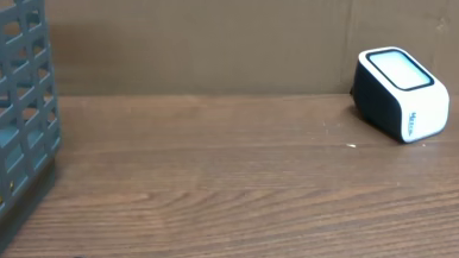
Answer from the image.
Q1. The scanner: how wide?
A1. I'd put it at 144 millimeters.

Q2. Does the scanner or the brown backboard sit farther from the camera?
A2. The brown backboard is the more distant one.

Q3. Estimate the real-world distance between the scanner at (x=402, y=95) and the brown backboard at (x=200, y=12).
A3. Approximately 312 millimeters.

